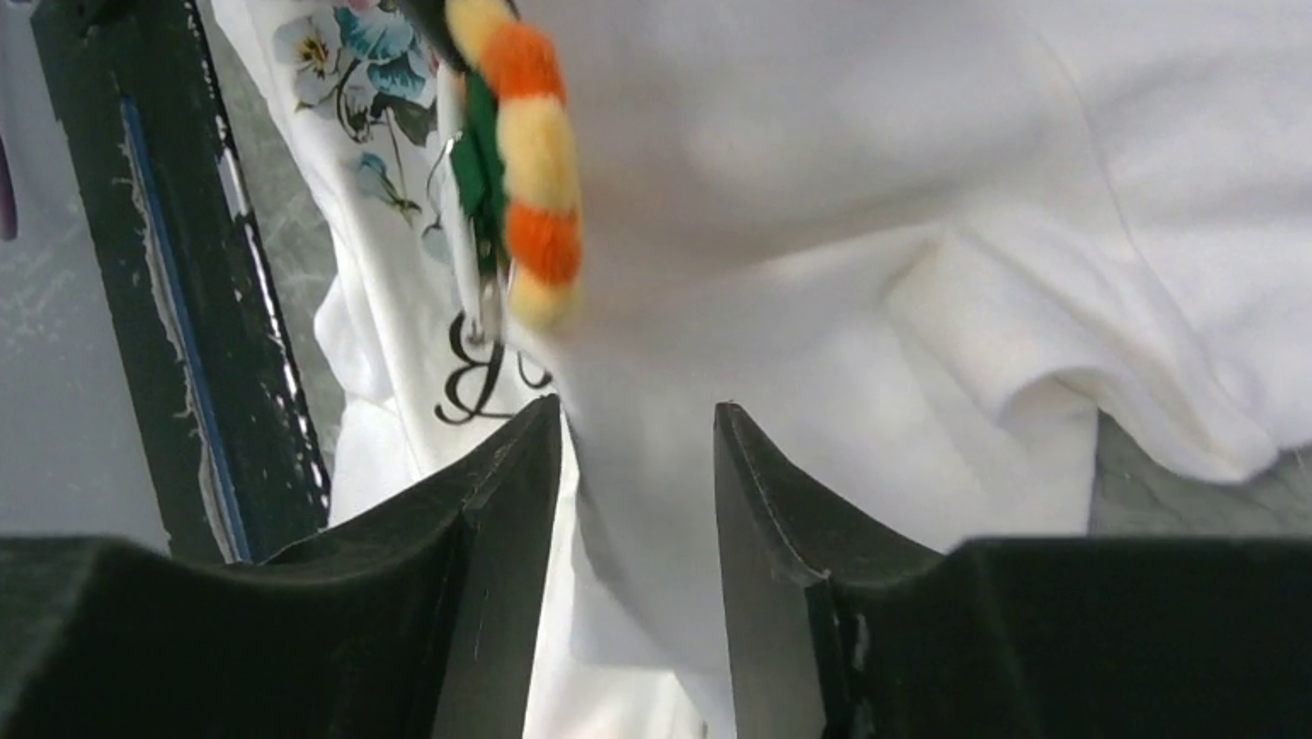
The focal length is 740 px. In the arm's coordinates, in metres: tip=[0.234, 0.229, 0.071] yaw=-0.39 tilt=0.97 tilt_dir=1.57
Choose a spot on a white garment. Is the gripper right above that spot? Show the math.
White garment: pixel (975, 143)
Going straight down, the gripper lands at: (745, 396)
Offset right in the picture ~ 0.059 m
Offset up in the picture ~ 0.059 m
Picture right, in the arm's axes = (cos(yaw), sin(yaw)) = (cos(-0.39), sin(-0.39)) = (0.925, -0.380)
Picture up, in the arm's axes = (-sin(yaw), cos(yaw)) = (0.380, 0.925)
Move = offset right * picture right + offset up * picture up = 0.059 * (0.925, -0.380) + 0.059 * (0.380, 0.925) = (0.077, 0.032) m
Target = tip + move = (0.234, 0.229) + (0.077, 0.032) = (0.311, 0.261) m
Length of the move = sqrt(0.077**2 + 0.032**2) = 0.083 m
Lined up (within 0.02 m)? 0.083 >= 0.02, so no
